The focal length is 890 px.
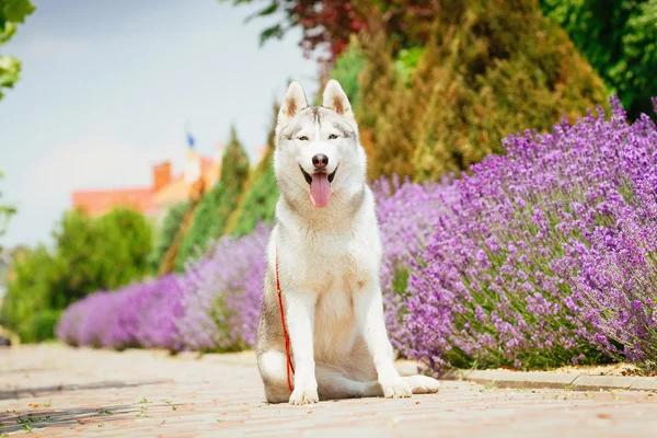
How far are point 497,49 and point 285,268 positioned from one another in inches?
256

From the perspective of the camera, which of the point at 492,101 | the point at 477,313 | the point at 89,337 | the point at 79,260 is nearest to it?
the point at 477,313

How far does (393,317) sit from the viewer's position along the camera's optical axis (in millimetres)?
9336

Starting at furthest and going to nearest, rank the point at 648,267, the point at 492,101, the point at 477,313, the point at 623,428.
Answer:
the point at 492,101 → the point at 477,313 → the point at 648,267 → the point at 623,428

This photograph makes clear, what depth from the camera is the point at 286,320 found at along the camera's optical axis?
20.3 ft

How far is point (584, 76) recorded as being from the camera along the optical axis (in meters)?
10.9

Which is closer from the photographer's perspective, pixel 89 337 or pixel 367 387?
pixel 367 387

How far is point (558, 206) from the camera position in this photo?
707 cm

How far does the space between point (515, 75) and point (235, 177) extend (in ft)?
48.0

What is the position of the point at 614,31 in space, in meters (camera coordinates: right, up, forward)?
(4.28, 2.81, 13.35)

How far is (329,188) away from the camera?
19.9ft

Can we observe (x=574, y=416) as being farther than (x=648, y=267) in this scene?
No

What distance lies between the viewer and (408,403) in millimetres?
5602

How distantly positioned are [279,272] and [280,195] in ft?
1.98

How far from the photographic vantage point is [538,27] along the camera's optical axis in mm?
11375

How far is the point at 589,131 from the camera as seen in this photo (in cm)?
741

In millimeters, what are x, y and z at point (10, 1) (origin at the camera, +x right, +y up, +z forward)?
(-2191, 1497, 6152)

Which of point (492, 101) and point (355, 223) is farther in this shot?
point (492, 101)

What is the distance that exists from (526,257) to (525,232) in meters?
0.22

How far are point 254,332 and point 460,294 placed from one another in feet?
21.8

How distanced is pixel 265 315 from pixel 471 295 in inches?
76.6

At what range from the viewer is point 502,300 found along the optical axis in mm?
7234

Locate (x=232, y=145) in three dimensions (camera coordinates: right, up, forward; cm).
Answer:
(-275, 212, 2562)
